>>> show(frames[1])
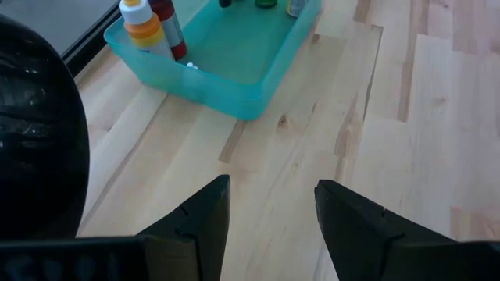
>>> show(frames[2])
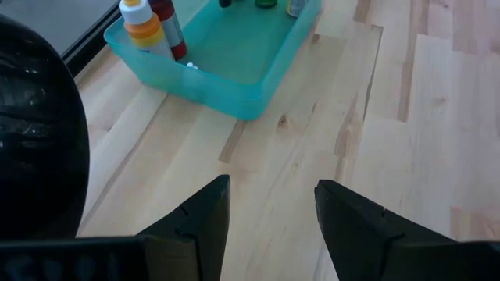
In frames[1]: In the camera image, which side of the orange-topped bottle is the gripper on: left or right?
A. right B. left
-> A. right
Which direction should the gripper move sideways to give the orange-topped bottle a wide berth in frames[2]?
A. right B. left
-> A. right
